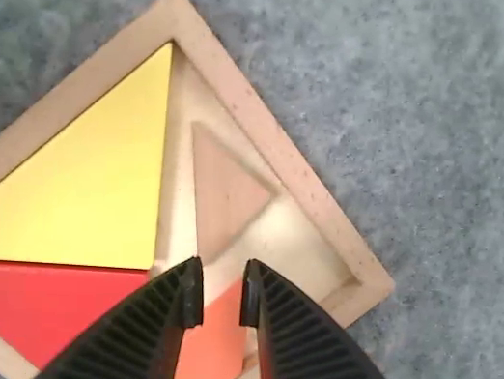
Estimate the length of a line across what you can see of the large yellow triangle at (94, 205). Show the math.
Real size ~ 5.0 cm
Opposite edges: (43, 145), (147, 268)
Size in the image = sqrt((147 - 43)**2 + (268 - 145)**2) = 161 px
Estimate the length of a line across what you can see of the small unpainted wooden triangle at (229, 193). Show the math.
Real size ~ 2.6 cm
Opposite edges: (195, 195), (270, 192)
Size in the image = sqrt((270 - 195)**2 + (195 - 192)**2) = 75 px
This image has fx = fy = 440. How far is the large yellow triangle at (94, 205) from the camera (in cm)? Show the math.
Depth = focal length * real size / size in the image = 440 * 5.0 / 161 = 13.7 cm
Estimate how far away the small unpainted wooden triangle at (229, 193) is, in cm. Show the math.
Depth = focal length * real size / size in the image = 440 * 2.6 / 75 = 15.3 cm
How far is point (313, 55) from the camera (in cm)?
14.1
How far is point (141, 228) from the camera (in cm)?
14.1
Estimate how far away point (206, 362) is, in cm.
15.6
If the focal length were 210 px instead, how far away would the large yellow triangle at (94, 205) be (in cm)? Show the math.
Depth = focal length * real size / size in the image = 210 * 5.0 / 161 = 6.5 cm
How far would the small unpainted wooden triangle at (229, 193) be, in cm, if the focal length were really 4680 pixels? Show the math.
Depth = focal length * real size / size in the image = 4680 * 2.6 / 75 = 162.2 cm
